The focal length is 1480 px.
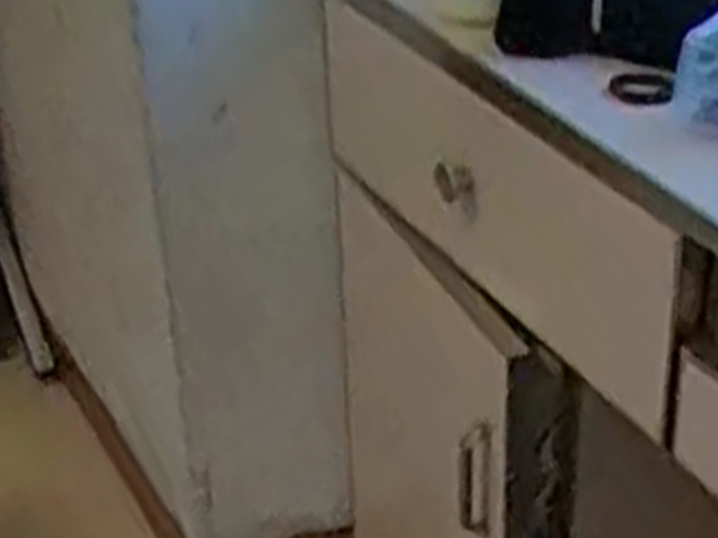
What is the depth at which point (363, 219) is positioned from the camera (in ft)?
5.114

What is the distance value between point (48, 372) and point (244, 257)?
39.0 cm

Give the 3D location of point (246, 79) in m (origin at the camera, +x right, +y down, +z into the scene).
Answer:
(-0.107, -0.181, 1.448)

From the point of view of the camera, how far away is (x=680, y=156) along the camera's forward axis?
3.114 ft

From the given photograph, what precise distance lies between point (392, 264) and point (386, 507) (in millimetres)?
267

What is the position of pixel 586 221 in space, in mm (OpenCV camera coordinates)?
(232, -48, 1508)

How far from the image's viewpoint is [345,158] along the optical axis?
1491mm

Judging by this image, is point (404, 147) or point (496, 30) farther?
point (404, 147)

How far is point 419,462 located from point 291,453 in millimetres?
177

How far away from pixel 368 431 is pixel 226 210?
0.297m

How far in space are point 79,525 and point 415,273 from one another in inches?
18.61

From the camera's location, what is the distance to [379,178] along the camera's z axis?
4.922 ft

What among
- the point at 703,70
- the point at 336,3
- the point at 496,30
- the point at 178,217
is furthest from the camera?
the point at 178,217

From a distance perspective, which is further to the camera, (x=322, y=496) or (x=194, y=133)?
(x=322, y=496)

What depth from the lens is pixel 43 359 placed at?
6.160 ft

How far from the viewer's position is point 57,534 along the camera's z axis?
1.672 m

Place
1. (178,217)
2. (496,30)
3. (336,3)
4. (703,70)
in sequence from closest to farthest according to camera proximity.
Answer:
(703,70)
(496,30)
(336,3)
(178,217)

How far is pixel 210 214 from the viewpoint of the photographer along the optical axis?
1.567 m

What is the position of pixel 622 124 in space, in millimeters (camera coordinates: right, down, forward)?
(176, -96, 995)

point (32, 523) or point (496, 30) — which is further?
point (32, 523)

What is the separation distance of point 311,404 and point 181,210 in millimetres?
293

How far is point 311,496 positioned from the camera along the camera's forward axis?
1.686 m

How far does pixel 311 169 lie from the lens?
1.566 m
